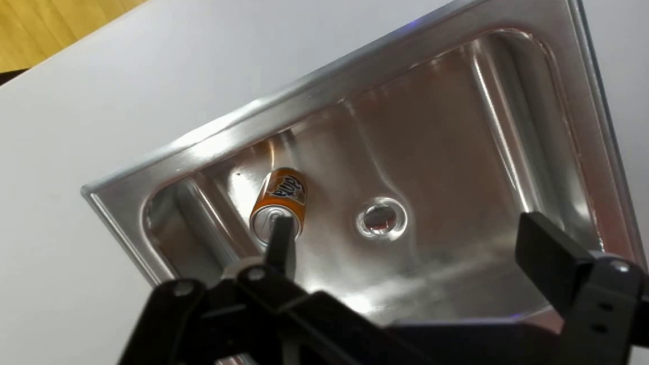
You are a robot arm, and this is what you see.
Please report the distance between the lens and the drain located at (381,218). roughly 54.7 centimeters
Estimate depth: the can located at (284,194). roughly 44.1 centimeters
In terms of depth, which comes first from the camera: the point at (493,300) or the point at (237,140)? the point at (237,140)
